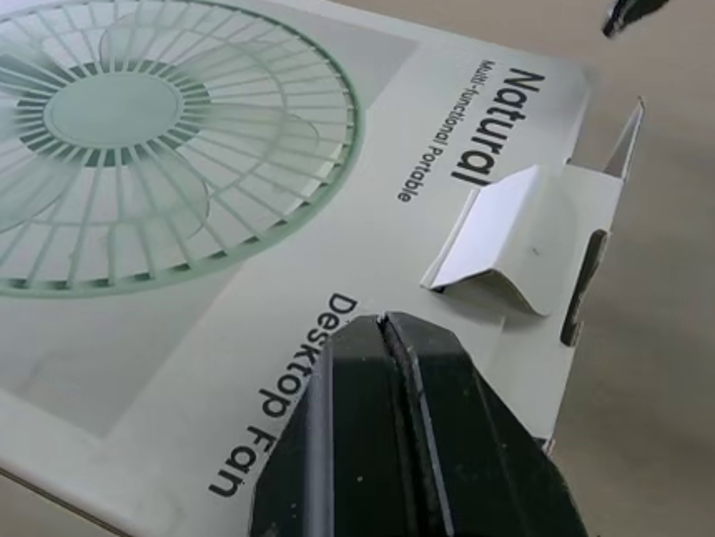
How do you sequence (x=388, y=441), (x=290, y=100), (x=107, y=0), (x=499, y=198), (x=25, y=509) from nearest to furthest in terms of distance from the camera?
(x=388, y=441) → (x=25, y=509) → (x=499, y=198) → (x=290, y=100) → (x=107, y=0)

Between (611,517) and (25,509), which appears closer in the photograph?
(25,509)

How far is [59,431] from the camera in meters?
0.090

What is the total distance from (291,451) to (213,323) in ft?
0.138

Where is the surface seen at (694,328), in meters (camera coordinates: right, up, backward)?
(0.111, -0.020, -0.215)

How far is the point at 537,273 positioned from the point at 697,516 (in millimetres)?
101

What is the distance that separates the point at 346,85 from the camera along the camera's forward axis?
6.21 inches

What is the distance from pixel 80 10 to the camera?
17.5 centimetres

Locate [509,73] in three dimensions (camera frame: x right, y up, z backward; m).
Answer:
(0.038, 0.049, -0.166)

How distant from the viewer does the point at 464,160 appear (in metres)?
0.141

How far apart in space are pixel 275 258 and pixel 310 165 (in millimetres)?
28

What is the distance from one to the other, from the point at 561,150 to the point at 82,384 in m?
0.108

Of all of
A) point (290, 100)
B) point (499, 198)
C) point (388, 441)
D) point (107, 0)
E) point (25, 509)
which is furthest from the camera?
point (107, 0)

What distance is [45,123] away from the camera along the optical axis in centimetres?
14.0

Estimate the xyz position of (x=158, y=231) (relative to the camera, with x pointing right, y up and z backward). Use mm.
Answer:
(-36, 7, -120)

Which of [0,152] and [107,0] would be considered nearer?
[0,152]

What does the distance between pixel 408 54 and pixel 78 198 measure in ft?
0.295

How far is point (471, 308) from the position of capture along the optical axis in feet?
0.368

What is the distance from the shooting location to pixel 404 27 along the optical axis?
17.9 cm

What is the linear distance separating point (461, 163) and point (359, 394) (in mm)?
81

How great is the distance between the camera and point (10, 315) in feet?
0.341

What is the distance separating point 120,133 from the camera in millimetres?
140
